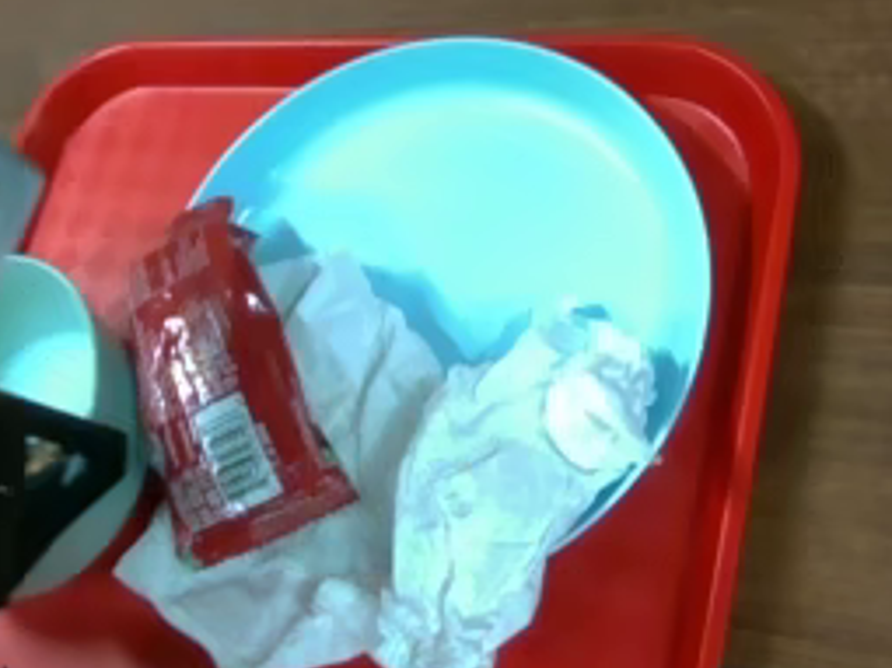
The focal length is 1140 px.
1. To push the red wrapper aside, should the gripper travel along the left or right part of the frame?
Left
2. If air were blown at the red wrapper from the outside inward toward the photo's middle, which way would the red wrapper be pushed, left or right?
Right
